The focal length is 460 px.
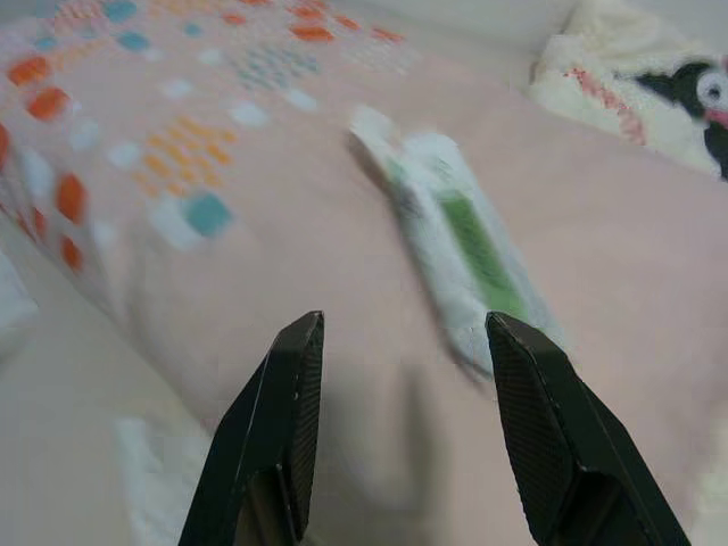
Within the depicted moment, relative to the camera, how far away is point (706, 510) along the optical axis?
200 millimetres

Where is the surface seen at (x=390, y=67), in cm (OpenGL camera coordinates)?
(1.9, 14.6, -33.0)

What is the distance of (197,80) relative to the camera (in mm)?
299

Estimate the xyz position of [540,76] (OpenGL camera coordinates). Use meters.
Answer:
(0.229, 0.253, -0.599)

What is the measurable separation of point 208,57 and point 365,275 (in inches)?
8.13

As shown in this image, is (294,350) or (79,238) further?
(79,238)

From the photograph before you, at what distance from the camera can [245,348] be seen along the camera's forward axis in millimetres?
218

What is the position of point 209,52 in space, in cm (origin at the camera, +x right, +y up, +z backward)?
(-10.7, 15.2, -31.9)

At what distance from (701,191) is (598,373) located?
177 mm

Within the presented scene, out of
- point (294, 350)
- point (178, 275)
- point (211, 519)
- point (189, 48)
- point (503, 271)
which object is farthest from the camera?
point (189, 48)

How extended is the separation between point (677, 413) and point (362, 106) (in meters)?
0.237

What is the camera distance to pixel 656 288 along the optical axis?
0.238 meters

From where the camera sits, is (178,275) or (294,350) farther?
(178,275)

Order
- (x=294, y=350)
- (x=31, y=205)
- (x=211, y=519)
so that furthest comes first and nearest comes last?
(x=31, y=205) > (x=294, y=350) > (x=211, y=519)

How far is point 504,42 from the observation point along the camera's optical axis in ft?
2.455

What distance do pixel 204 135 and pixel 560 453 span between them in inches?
10.05

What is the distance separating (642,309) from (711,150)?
0.467 metres

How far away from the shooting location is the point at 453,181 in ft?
0.764

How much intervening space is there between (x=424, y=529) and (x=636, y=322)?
5.47 inches

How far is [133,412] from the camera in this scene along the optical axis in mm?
302

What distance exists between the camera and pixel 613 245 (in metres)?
0.248

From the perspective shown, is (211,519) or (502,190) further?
(502,190)

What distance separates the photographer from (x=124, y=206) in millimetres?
252
